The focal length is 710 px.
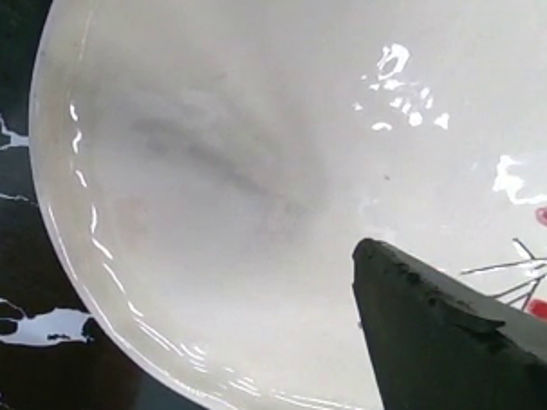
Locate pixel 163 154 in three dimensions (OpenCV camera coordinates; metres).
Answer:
(-0.025, -0.011, 0.157)

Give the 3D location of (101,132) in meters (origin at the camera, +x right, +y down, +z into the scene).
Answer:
(-0.037, -0.016, 0.149)

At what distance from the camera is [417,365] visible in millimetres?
123

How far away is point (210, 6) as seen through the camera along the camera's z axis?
0.446ft

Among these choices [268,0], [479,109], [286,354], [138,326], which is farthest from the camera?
[286,354]

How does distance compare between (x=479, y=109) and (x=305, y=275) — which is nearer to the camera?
(x=479, y=109)

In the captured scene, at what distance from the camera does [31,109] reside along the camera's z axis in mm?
136

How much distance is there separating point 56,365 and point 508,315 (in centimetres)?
14.6

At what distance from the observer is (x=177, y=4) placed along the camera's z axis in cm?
13.4

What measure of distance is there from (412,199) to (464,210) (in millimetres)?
14

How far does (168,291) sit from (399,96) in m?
0.076

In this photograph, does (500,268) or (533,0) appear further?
(500,268)

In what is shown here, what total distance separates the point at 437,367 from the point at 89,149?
83mm

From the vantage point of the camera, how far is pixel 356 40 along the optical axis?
0.478 feet

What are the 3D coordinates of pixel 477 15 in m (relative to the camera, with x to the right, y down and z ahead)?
(0.040, -0.038, 0.145)

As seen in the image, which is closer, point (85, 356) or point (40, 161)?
point (40, 161)

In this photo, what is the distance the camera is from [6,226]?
175mm

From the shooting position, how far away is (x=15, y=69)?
0.484ft

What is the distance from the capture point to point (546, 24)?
0.149 meters

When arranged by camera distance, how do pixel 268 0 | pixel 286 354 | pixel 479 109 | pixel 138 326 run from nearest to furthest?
pixel 268 0
pixel 479 109
pixel 138 326
pixel 286 354

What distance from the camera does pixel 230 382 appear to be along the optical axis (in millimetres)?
205

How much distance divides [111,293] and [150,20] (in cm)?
7.3

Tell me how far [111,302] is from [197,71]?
6.7 cm
